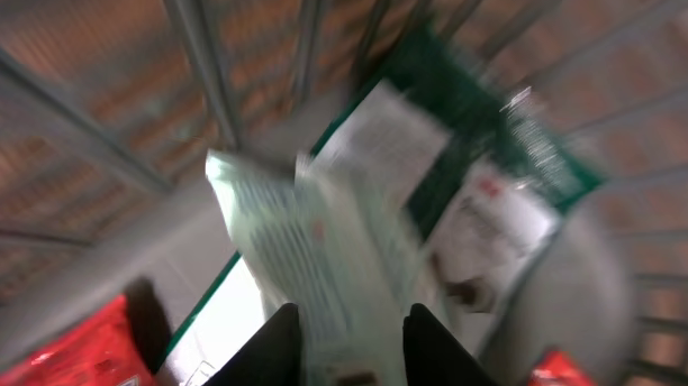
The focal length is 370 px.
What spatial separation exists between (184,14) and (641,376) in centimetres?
26.5

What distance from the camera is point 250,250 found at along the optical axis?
0.138m

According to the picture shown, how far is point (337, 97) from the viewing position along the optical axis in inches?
7.52

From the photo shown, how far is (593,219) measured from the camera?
0.717ft

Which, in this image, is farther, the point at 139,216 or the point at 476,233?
the point at 476,233

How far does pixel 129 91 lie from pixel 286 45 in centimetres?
5.4

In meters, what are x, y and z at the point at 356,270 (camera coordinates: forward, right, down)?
(0.139, 0.005, 0.030)

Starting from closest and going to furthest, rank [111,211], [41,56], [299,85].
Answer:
[41,56]
[111,211]
[299,85]

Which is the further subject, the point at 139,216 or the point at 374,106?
the point at 374,106

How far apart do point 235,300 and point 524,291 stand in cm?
15.5

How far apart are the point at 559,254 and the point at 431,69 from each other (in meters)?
0.132

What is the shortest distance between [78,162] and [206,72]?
43 millimetres

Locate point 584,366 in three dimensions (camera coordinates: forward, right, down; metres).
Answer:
(0.205, 0.138, 0.100)

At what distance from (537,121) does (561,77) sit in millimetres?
28

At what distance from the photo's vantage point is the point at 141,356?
0.498ft

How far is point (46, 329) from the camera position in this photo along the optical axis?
0.147 meters

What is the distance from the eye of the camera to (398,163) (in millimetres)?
183

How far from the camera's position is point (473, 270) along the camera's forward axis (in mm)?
183

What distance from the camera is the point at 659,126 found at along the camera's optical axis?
0.544ft

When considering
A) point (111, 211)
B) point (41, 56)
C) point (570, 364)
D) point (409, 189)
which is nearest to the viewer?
point (41, 56)

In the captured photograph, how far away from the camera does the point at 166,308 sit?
0.520ft

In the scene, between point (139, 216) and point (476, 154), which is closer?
point (139, 216)

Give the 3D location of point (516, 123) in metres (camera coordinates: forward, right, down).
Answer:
(0.205, 0.098, -0.039)
